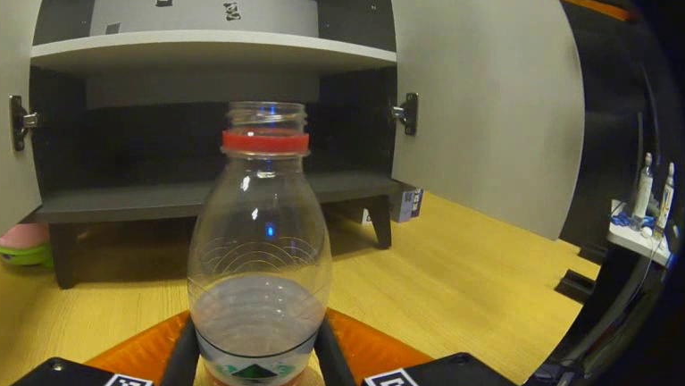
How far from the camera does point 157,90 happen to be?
396 millimetres

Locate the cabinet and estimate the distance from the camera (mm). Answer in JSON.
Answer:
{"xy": [213, 51], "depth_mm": 270}

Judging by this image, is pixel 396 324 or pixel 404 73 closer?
pixel 396 324

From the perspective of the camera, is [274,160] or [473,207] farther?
[473,207]

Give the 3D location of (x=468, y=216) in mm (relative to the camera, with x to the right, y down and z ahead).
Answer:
(304, 65, 633)

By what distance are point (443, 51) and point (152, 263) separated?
0.491 m

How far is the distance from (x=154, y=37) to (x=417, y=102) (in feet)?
1.037

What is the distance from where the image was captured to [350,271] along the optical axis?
38.9cm

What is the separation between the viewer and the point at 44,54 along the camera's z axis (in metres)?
0.127

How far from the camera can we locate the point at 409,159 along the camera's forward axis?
14.88 inches

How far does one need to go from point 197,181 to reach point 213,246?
294 mm

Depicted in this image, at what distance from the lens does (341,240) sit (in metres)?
0.472

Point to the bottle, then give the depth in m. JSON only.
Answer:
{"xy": [258, 279], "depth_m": 0.093}

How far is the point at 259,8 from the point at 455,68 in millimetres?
434

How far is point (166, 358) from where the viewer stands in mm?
78

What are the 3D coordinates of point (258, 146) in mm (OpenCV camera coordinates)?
(-27, -17, 89)

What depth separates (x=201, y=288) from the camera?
9.3 cm

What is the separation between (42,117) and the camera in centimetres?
16.1

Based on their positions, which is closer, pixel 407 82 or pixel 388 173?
pixel 407 82

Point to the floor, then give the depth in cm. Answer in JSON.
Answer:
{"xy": [455, 270], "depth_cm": 41.4}
